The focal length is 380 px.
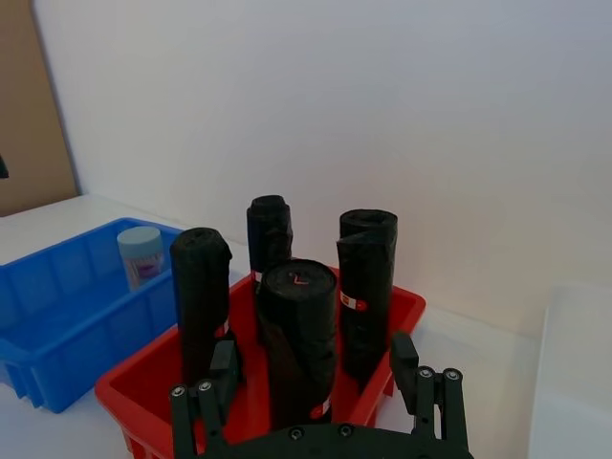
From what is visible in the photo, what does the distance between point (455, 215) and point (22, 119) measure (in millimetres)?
781

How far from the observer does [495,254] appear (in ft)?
1.346

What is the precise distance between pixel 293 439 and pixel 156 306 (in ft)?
1.061

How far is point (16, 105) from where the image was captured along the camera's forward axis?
69.2cm

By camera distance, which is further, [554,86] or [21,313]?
[21,313]

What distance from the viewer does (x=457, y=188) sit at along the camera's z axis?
408mm

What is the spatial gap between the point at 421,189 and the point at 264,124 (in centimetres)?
22.8

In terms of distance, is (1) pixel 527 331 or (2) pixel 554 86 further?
(1) pixel 527 331

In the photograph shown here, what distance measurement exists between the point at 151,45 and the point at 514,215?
554 mm

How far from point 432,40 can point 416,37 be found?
17mm

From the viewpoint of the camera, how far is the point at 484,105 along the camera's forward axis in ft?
1.202

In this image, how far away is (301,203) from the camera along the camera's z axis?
0.526m

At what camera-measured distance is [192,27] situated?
518 millimetres

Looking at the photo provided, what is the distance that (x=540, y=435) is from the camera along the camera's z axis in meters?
0.304

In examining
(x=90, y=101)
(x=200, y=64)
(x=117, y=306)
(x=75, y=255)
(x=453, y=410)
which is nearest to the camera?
(x=453, y=410)

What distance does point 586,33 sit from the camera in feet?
1.014

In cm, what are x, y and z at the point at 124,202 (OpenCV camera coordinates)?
(-36.3, -5.6, 75.8)

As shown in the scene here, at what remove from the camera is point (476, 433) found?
31.3cm

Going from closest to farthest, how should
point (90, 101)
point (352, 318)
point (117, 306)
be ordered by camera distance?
point (352, 318)
point (117, 306)
point (90, 101)

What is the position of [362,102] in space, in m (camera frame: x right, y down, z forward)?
(0.067, -0.146, 0.431)

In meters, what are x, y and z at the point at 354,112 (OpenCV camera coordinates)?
(0.058, -0.137, 0.440)

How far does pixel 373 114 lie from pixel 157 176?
0.423 m

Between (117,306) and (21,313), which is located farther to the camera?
(21,313)
